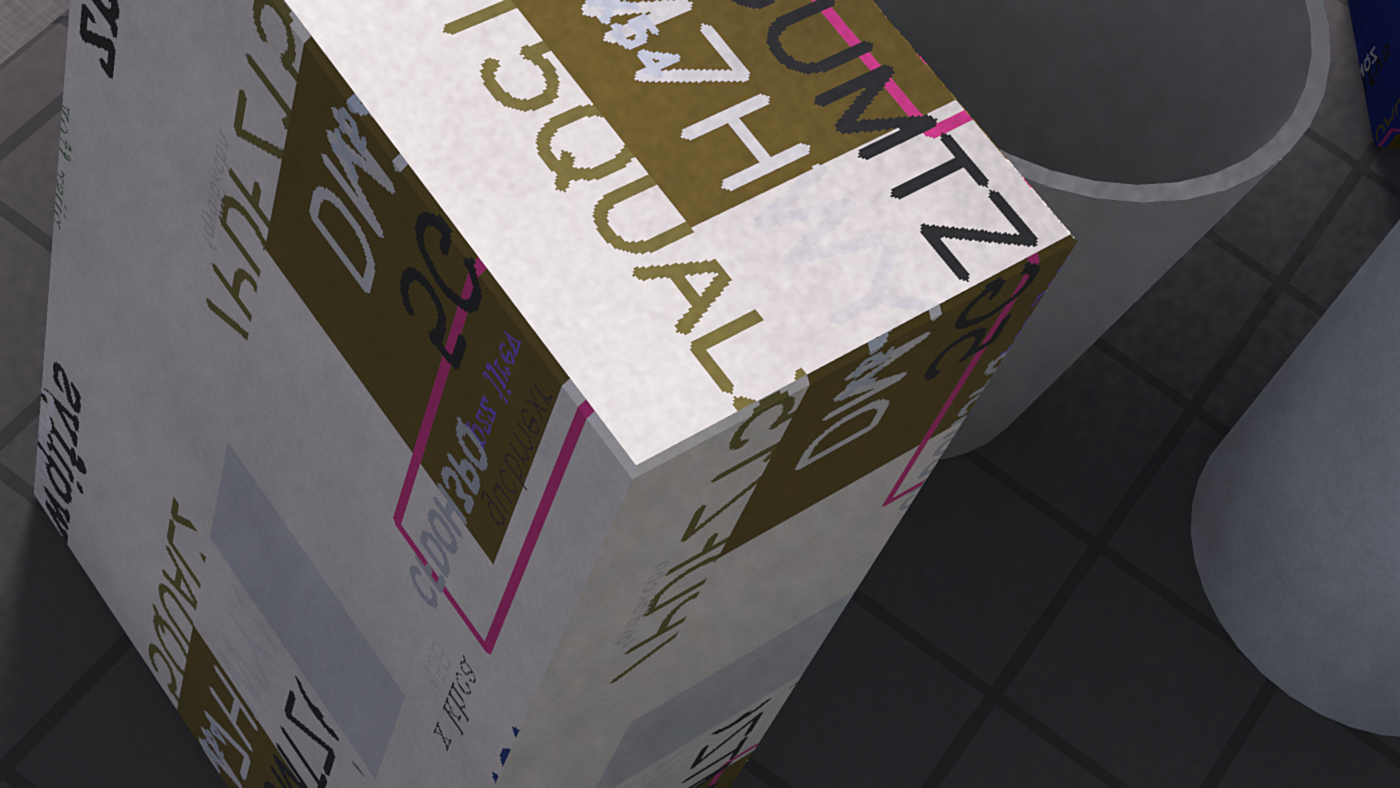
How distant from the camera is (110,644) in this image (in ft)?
1.31

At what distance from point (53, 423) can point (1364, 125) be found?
0.879 feet

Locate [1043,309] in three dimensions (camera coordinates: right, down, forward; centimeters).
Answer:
(5.2, -1.3, 40.0)

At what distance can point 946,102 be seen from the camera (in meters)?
0.28

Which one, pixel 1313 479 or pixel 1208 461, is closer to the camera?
pixel 1313 479

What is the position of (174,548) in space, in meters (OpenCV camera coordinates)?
(-0.072, 0.021, 0.365)

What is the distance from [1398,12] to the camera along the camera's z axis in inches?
20.24

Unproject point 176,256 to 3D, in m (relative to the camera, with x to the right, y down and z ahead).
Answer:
(-0.063, -0.016, 0.318)

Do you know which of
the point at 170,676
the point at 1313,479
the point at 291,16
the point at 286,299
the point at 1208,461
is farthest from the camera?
the point at 1208,461

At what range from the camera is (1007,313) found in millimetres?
282

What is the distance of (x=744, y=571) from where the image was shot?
0.984 ft

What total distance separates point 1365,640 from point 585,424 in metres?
0.21

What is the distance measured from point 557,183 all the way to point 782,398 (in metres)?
0.03

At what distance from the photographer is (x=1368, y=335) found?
402mm

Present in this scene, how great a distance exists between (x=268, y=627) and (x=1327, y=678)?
185mm

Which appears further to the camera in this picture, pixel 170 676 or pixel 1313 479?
pixel 1313 479

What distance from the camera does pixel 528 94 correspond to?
26.8 cm

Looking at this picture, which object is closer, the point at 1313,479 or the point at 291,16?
the point at 291,16

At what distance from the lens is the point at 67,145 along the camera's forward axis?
1.089 ft

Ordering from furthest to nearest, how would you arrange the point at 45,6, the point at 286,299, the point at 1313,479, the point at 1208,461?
the point at 45,6
the point at 1208,461
the point at 1313,479
the point at 286,299

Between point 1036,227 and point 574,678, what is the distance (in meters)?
0.07

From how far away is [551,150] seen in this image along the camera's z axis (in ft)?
0.87

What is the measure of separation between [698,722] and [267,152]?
104 mm
